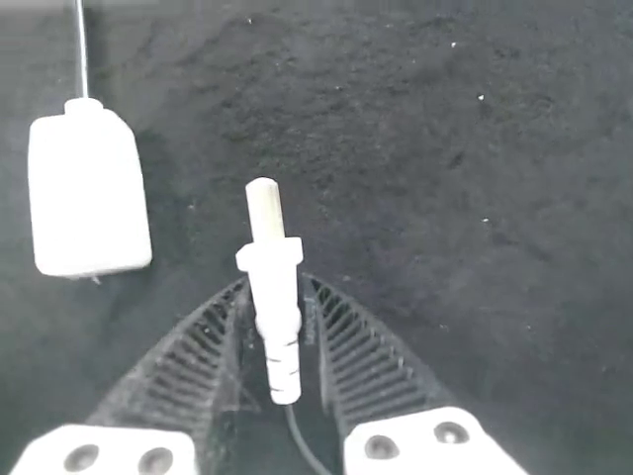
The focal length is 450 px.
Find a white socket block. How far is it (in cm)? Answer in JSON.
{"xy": [86, 190], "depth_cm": 13.3}
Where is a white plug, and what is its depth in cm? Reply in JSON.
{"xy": [271, 259], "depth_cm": 11.8}
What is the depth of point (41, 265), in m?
0.133
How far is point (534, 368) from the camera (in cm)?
15.2
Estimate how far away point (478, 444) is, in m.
0.073
